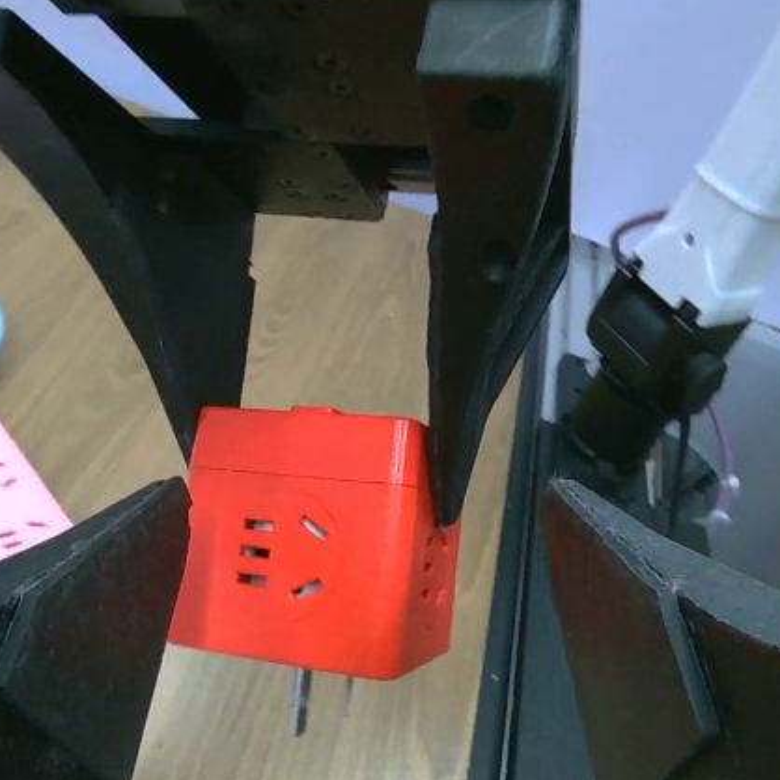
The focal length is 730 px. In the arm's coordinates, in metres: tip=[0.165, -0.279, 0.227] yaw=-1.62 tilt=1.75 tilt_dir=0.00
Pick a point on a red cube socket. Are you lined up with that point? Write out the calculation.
Red cube socket: at (320, 568)
Where the gripper would land, going straight down: (364, 491)
Offset right in the image ~ -0.004 m
Offset up in the image ~ -0.001 m
Image right, in the arm's axes = (cos(yaw), sin(yaw)) = (cos(-1.62), sin(-1.62)) = (-0.049, -0.999)
Image up, in the arm's axes = (-sin(yaw), cos(yaw)) = (0.999, -0.049)
Move = offset right * image right + offset up * image up = -0.004 * (-0.049, -0.999) + (-0.001) * (0.999, -0.049) = (-0.001, 0.004) m
Goal = tip + move = (0.165, -0.279) + (-0.001, 0.004) = (0.164, -0.275) m
Length of the move = sqrt((-0.001)**2 + 0.004**2) = 0.004 m
Lined up (within 0.02 m)? 0.004 < 0.02, so yes
